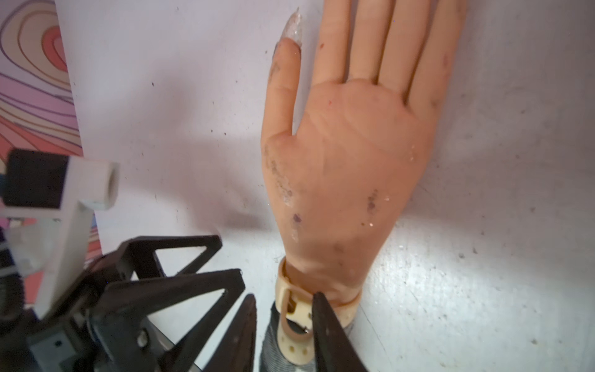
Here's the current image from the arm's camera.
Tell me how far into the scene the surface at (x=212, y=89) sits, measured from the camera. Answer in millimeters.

197

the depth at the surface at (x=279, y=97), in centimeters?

11.2

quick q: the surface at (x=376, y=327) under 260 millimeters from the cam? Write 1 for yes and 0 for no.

1

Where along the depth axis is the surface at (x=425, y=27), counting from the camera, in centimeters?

9.5

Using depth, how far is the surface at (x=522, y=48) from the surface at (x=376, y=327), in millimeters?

162

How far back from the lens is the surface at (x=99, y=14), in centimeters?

31.2

